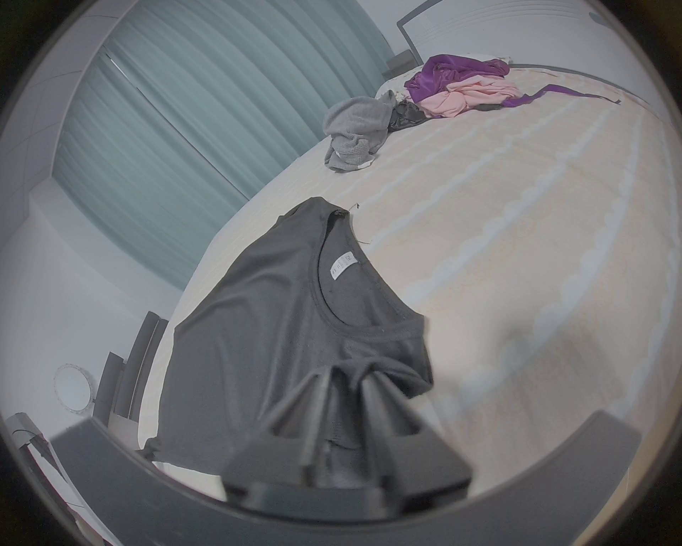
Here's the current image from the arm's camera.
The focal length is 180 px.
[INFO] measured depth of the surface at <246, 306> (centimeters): 26.0
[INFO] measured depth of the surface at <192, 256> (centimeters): 171.6
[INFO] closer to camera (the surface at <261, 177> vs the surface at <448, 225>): surface at <448, 225>
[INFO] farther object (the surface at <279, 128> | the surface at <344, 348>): surface at <279, 128>
